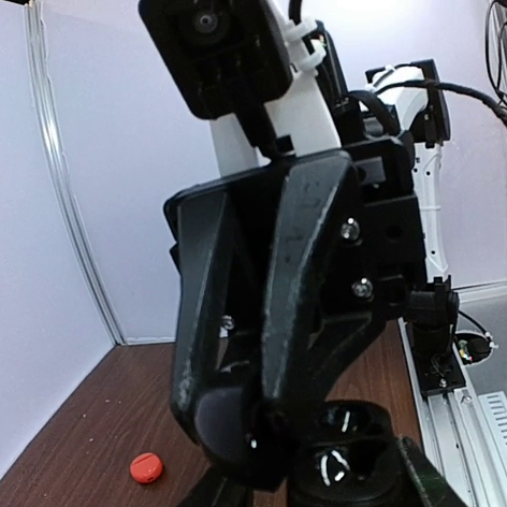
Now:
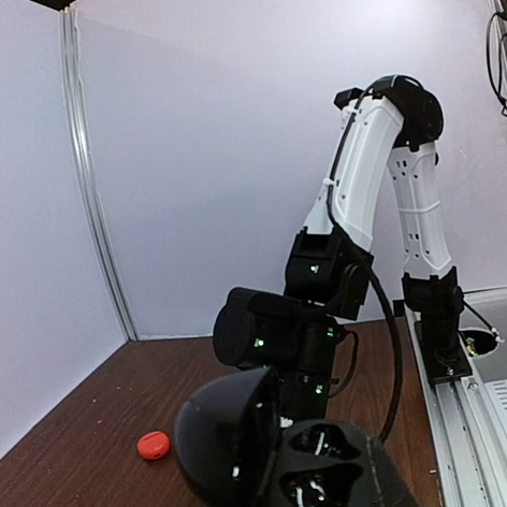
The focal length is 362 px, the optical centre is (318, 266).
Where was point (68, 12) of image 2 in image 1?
[33, 5]
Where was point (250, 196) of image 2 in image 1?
hidden
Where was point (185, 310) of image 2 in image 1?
[170, 313]
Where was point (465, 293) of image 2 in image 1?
[457, 289]
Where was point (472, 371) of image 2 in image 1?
[465, 382]
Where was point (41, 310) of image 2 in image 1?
[24, 325]
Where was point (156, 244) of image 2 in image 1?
[136, 246]
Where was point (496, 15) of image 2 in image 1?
[496, 2]
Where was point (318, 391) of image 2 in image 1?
hidden
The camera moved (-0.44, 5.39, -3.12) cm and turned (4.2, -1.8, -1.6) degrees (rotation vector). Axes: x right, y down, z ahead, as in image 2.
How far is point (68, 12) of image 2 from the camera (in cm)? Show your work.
Same point in image 1: (33, 5)
Lens distortion: too large to triangulate
Estimated depth ≈ 65.7 cm
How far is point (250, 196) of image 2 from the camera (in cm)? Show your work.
Same point in image 1: hidden, so can't triangulate
Estimated depth ≈ 76.5 cm
